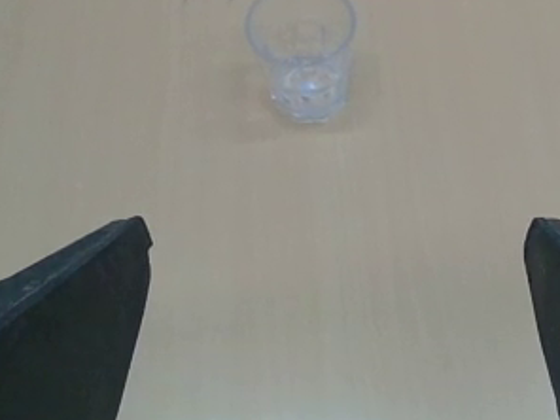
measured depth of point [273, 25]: 0.49 m
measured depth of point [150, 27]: 0.51 m
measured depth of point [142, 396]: 0.40 m
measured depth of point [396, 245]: 0.42 m
